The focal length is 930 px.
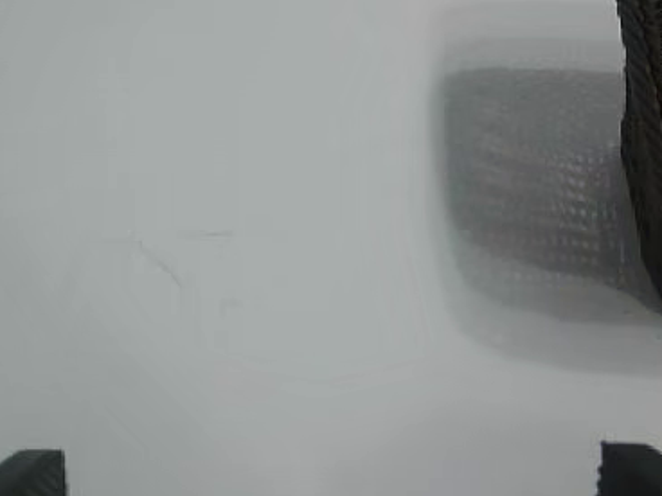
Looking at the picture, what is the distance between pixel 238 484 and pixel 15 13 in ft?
1.107

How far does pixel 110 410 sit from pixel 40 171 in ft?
0.496

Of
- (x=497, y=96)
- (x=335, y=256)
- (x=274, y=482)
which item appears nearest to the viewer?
(x=274, y=482)

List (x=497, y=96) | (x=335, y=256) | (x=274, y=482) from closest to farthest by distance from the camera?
(x=274, y=482), (x=335, y=256), (x=497, y=96)

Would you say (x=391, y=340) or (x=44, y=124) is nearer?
(x=391, y=340)

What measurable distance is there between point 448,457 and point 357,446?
3.8 cm

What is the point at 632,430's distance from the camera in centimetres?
39.1

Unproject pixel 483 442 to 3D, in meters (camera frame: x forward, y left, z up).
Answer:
(0.383, -0.063, -0.081)

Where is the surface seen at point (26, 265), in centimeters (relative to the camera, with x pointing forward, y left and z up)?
(43.7, 14.2, -0.8)

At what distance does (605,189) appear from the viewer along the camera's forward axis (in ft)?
1.599

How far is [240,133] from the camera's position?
503 millimetres

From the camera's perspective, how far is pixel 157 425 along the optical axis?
38.3 centimetres

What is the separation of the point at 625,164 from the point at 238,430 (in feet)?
0.828

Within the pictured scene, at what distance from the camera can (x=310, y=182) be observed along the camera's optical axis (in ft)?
1.580

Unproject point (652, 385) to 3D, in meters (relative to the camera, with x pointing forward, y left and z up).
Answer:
(0.406, -0.141, -0.061)

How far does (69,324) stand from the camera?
0.415m

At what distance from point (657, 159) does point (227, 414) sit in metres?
0.205

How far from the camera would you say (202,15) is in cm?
56.7

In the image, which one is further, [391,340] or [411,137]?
[411,137]

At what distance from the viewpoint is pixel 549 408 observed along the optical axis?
39.6 centimetres

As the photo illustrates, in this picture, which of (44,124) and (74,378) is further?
(44,124)

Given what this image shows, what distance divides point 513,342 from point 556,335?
0.021 meters

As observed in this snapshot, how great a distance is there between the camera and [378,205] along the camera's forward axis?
473 millimetres
